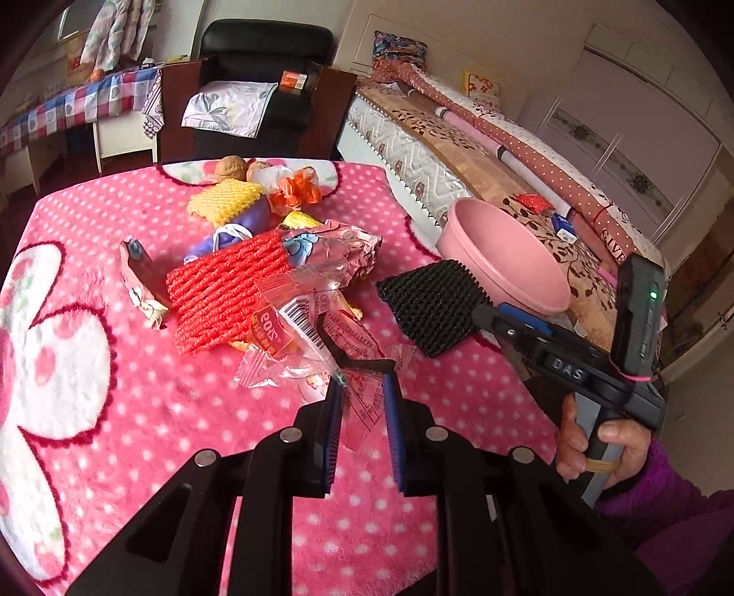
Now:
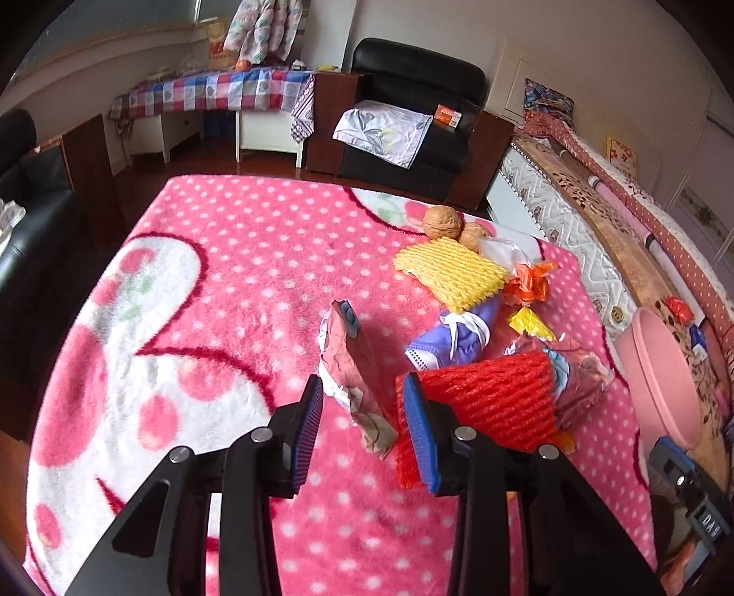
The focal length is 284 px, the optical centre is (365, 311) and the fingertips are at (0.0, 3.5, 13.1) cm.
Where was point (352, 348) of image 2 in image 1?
[133, 265]
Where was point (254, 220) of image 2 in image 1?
[94, 212]
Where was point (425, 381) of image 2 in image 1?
[182, 273]
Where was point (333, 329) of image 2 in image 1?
[125, 255]
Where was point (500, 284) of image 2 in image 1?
[255, 196]
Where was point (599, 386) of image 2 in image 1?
[362, 250]
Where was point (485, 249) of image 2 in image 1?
[256, 176]
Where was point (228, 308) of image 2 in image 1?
[79, 275]
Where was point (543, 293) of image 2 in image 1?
[313, 197]
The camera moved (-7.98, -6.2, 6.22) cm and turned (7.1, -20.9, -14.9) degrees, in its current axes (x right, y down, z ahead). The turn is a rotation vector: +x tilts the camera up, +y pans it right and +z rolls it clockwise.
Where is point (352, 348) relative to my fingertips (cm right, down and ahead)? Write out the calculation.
In image 1: (133, 265)
Lens distortion: too large to triangulate
Depth by eye ~ 13.7 cm
Right of the camera = (x - centre x) * depth / focal length = (352 - 365) * 13.7 / 284 = -0.6 cm
Down from the camera = (y - centre y) * depth / focal length = (348 - 311) * 13.7 / 284 = 1.8 cm
From the fingertips = (right, down, depth) - fingertips = (-0.6, 1.8, 13.7) - (0.0, 3.5, 13.1) = (-0.6, -1.7, 0.6) cm
Between the fingers? maybe
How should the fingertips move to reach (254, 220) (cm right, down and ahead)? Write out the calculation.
In image 1: (94, 212)
Lens distortion: too large to triangulate
Depth by eye ~ 23.1 cm
Right of the camera ~ -9.9 cm
Down from the camera ~ -8.1 cm
From the fingertips = (right, down, depth) - fingertips = (-9.9, -8.1, 23.1) - (0.0, 3.5, 13.1) = (-9.9, -11.6, 10.0) cm
Between the fingers? no
